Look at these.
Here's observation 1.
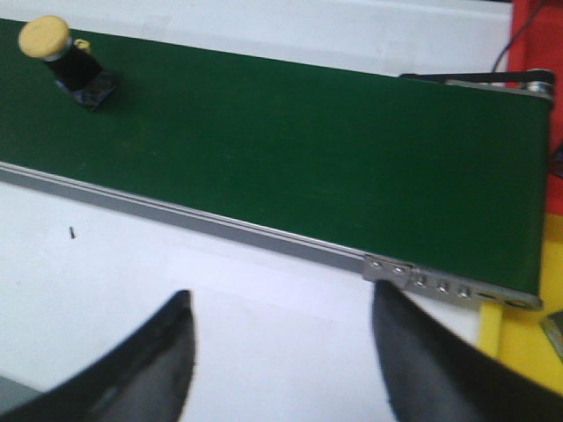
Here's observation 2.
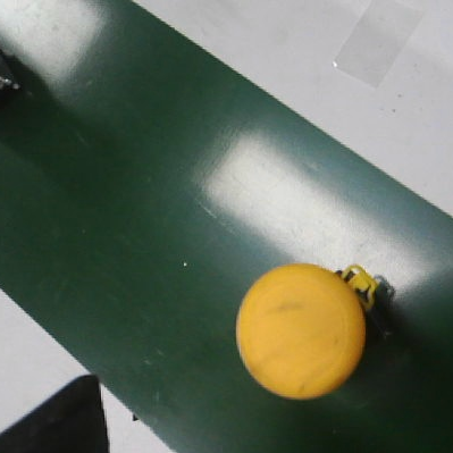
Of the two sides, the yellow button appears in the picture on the right.
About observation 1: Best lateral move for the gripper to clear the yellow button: right.
